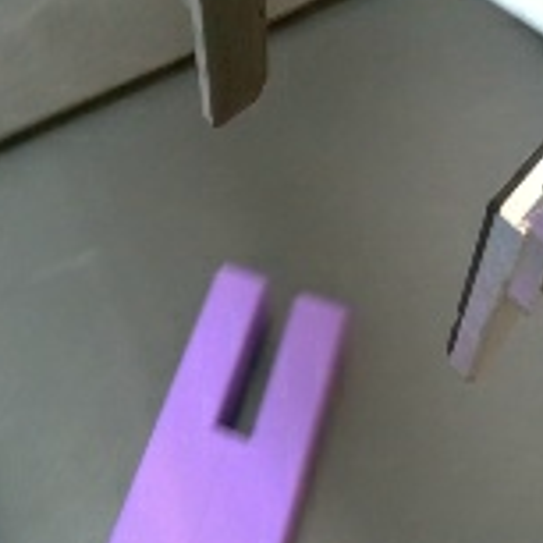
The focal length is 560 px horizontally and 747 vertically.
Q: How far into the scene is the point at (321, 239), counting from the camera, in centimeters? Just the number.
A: 25
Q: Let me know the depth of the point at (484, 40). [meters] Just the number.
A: 0.32
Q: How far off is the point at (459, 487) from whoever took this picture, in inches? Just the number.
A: 8
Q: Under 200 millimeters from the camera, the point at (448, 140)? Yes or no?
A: no
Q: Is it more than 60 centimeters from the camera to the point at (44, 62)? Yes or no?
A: no
